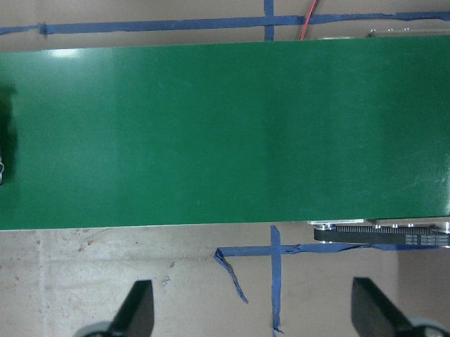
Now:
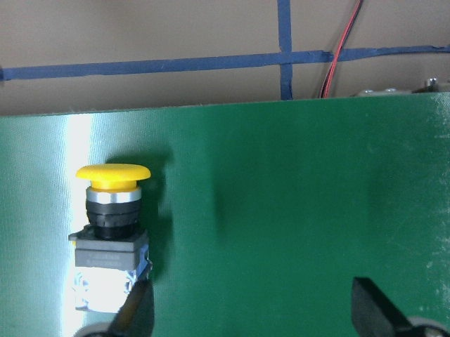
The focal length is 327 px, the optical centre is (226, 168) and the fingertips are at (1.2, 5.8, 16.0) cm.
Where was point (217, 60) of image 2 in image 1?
[215, 21]
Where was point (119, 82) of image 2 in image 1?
[139, 37]
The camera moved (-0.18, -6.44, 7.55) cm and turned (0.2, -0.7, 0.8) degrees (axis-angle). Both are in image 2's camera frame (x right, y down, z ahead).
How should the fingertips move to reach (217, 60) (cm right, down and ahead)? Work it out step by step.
In image 1: (215, 21)
Lens distortion: small
Corrected for the turn = (215, 21) rotated by (-0.2, 0.7, -0.8) degrees = (217, 23)
Shift in y = 23 - 60 = -37 px
Pixels from centre = 23 - 168 = -145 px
Depth = (focal length * move down - pixels from centre * move ahead) / shift = (327 * (-6.44) - (-145) * 7.55) / (-37) = (-2105.88 - (-1094.75)) / (-37) = -1011.13 / (-37) = 27.3 cm
Right of the camera = (x - centre x) * depth / focal length = (217 - 226) * 27.3 / 327 = -0.8 cm
Down from the camera = (y - centre y) * depth / focal length = (60 - 168) * 27.3 / 327 = -9.0 cm
From the fingertips = (right, down, depth) - fingertips = (-0.8, -9.0, 27.3) - (1.2, 5.8, 16.0) = (-2.0, -14.8, 11.3) cm
Between the fingers? no
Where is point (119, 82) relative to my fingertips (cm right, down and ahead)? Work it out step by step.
In image 1: (139, 37)
Lens distortion: small
Corrected for the turn = (139, 37) rotated by (-0.2, 0.7, -0.8) degrees = (142, 40)
Shift in y = 40 - 82 = -42 px
Pixels from centre = 40 - 168 = -128 px
Depth = (focal length * move down - pixels from centre * move ahead) / shift = (327 * (-6.44) - (-128) * 7.55) / (-42) = (-2105.88 - (-966.4)) / (-42) = -1139.48 / (-42) = 27.1 cm
Right of the camera = (x - centre x) * depth / focal length = (119 - 226) * 27.1 / 327 = -8.9 cm
Down from the camera = (y - centre y) * depth / focal length = (82 - 168) * 27.1 / 327 = -7.1 cm
From the fingertips = (right, down, depth) - fingertips = (-8.9, -7.1, 27.1) - (1.2, 5.8, 16.0) = (-10.1, -12.9, 11.1) cm
Between the fingers? no
